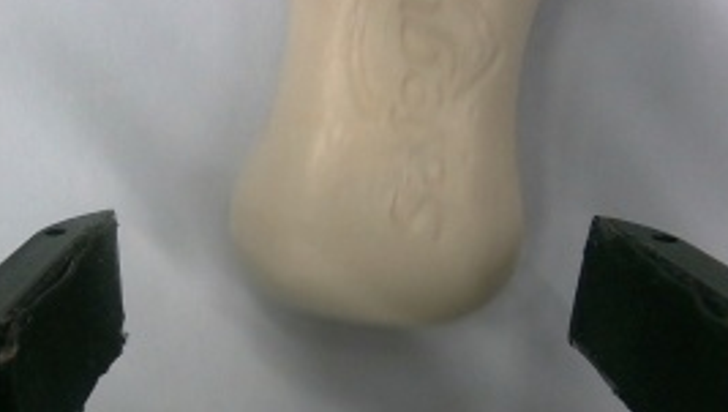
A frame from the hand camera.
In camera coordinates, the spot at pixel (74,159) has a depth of 0.121 meters.
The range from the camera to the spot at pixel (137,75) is 0.119 meters.
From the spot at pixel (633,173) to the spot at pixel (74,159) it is 0.118 meters.
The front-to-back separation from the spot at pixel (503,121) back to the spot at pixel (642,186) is 0.034 meters.
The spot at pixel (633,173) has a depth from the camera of 0.132 meters.
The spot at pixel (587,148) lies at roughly 0.130 meters from the camera.
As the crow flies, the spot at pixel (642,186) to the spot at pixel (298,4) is 0.083 meters.
